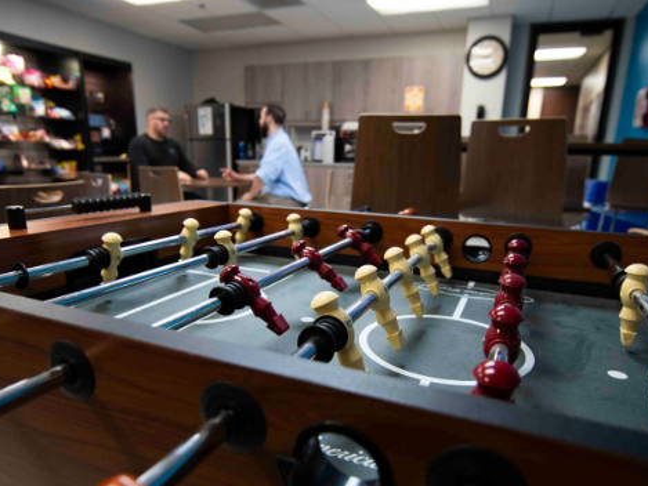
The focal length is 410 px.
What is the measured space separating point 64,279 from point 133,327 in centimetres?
62

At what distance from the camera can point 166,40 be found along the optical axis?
559cm

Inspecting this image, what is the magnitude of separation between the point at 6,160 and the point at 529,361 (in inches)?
197

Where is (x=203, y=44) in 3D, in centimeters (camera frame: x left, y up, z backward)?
(172, 285, -578)

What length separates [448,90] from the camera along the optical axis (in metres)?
4.98

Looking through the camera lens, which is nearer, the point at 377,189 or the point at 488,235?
the point at 488,235

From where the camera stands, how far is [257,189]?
10.6ft

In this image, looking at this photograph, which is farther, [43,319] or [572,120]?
[572,120]

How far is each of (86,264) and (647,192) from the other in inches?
144

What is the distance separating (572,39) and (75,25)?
19.3 ft

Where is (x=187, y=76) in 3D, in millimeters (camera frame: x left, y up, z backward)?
(2085, 2549, -6162)

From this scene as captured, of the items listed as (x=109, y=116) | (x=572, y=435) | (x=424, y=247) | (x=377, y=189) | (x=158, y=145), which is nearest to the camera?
(x=572, y=435)

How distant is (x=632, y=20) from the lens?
4.31 meters

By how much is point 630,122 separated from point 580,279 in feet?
14.4

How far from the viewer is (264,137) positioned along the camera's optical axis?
585 centimetres

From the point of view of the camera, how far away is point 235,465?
33cm

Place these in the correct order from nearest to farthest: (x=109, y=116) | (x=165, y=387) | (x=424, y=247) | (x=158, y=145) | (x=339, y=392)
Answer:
(x=339, y=392) → (x=165, y=387) → (x=424, y=247) → (x=158, y=145) → (x=109, y=116)

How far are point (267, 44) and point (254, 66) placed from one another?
1.19 ft

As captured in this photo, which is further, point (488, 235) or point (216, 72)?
point (216, 72)

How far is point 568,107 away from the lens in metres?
8.71

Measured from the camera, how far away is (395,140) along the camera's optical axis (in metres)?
1.89

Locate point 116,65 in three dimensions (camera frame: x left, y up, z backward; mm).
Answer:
(2473, 2128, -4818)

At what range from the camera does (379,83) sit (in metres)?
5.18
